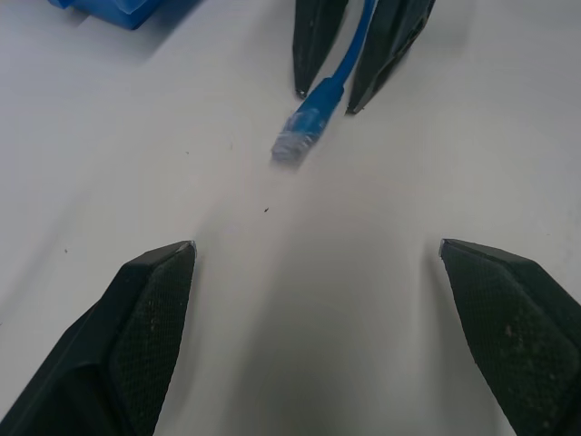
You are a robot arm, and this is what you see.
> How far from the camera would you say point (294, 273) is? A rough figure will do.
5 in
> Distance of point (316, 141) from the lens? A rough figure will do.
5 in
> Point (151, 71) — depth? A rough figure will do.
6 in
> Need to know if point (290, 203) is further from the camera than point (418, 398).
yes
